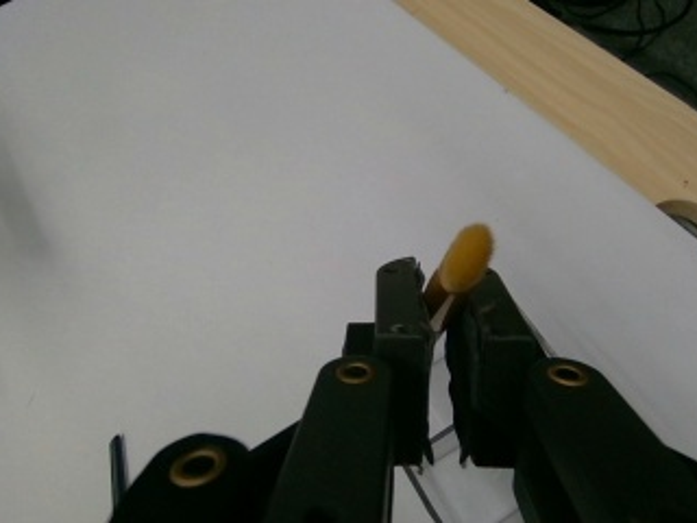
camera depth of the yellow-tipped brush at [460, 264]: 0.080 m
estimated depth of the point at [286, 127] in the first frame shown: 0.356 m
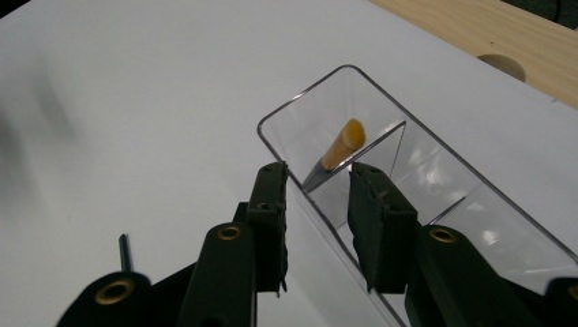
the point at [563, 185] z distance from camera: 0.202 m
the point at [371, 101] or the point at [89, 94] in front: The point at [371, 101]
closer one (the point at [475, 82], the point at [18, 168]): The point at [475, 82]
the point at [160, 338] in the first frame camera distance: 0.302 m
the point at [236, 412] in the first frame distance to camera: 0.271 m
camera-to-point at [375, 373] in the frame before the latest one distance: 0.071 m
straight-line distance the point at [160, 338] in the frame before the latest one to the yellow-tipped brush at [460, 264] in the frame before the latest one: 0.264 m
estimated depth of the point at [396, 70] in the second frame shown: 0.269 m
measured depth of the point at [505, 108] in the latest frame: 0.234 m
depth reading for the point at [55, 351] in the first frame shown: 0.314 m
